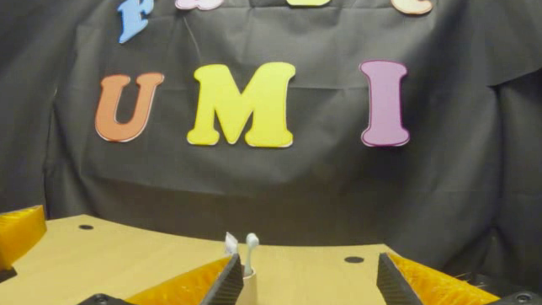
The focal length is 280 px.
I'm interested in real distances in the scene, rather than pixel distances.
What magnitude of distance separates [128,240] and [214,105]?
22.74 inches

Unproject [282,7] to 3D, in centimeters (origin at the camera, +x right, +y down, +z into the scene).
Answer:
(2.5, -64.8, 93.0)

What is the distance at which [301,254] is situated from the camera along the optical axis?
72.2 cm

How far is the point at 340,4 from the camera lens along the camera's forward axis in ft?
2.899

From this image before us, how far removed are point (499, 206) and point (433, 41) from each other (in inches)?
26.41

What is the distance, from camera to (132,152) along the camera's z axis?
0.910 metres

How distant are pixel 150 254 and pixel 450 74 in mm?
1111

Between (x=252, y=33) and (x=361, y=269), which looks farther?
(x=252, y=33)

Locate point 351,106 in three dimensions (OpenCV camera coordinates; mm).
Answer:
(240, -157, 778)

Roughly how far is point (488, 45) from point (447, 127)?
0.397 meters

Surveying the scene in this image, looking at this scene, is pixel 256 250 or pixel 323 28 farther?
pixel 323 28

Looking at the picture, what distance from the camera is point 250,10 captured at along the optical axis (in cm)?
94.9

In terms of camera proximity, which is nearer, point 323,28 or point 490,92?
point 490,92

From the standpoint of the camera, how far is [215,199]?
839 mm

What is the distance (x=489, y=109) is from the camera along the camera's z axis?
0.645 m

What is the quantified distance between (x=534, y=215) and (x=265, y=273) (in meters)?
0.754

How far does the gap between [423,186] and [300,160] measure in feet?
1.278

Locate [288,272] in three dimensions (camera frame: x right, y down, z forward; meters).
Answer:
(0.031, 0.325, 0.589)

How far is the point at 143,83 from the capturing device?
0.968 m

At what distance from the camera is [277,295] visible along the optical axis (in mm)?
469

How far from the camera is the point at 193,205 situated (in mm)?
851
